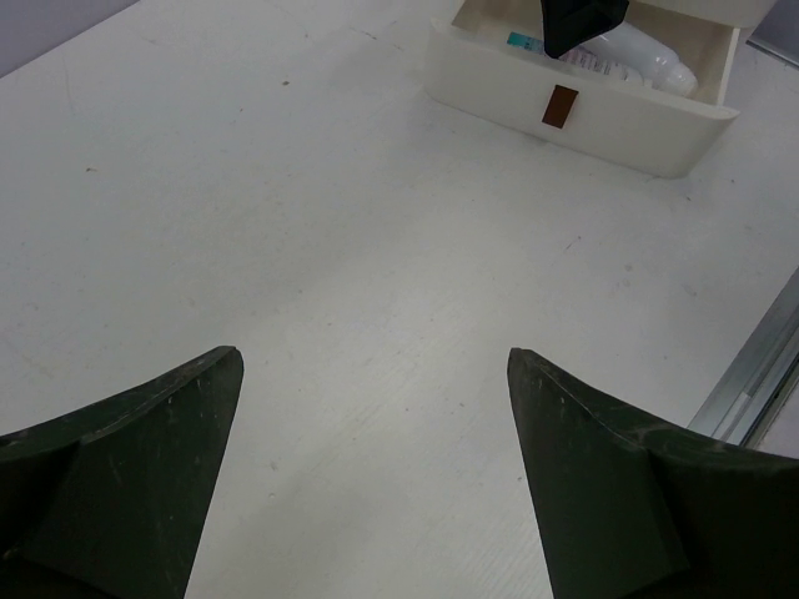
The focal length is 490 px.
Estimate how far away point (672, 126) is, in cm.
40.6
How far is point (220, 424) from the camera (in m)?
0.134
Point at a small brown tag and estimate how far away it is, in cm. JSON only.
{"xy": [562, 109], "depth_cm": 42.8}
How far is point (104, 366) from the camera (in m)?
0.380
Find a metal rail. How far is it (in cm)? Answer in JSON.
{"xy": [749, 367], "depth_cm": 38.1}
